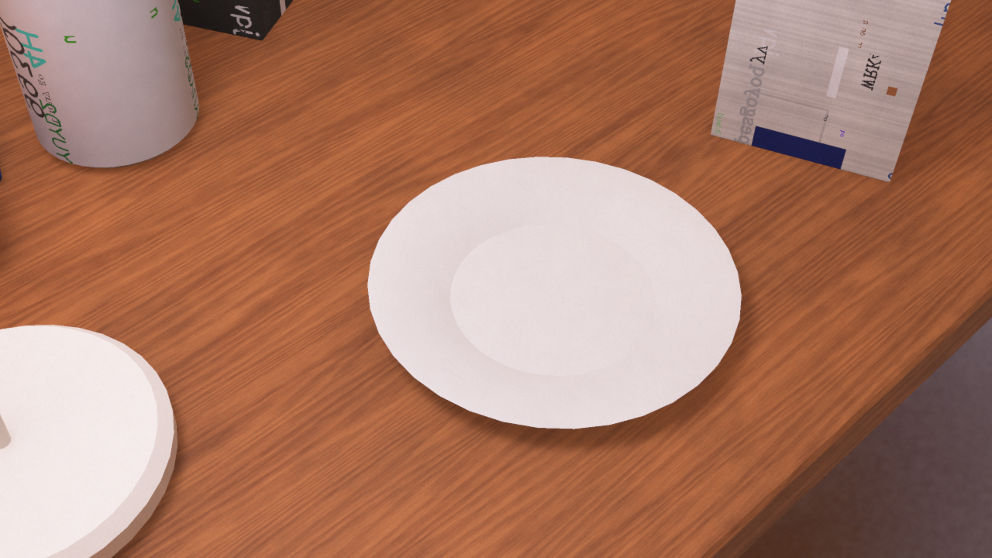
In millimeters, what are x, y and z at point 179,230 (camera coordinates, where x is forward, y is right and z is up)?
(544, -141, 22)

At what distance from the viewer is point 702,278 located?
51.3cm

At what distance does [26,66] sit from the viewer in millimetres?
530

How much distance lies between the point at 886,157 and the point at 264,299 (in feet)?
0.954

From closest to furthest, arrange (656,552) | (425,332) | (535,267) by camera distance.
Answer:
1. (656,552)
2. (425,332)
3. (535,267)

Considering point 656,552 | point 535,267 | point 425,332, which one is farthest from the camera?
point 535,267

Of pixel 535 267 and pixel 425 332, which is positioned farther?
pixel 535 267

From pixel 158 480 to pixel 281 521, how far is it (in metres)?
0.046

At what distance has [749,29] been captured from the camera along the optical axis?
0.547 m

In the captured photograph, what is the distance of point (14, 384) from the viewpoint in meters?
0.459

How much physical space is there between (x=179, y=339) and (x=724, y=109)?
27.4cm

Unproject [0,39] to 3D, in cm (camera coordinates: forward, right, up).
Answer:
(64.0, -26.1, 12.6)

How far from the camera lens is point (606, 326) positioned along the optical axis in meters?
0.504

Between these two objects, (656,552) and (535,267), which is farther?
(535,267)

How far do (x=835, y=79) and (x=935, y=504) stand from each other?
106.8 cm

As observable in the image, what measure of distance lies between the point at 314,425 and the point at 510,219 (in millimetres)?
134

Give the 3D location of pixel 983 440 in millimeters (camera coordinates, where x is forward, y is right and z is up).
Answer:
(1544, 617, -205)

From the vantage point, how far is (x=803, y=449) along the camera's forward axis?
18.41 inches

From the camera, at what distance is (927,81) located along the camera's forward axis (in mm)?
629

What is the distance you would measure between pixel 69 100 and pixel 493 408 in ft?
0.781

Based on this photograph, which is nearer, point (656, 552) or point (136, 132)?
point (656, 552)

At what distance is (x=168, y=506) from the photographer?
1.459 feet

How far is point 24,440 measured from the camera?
0.442 metres
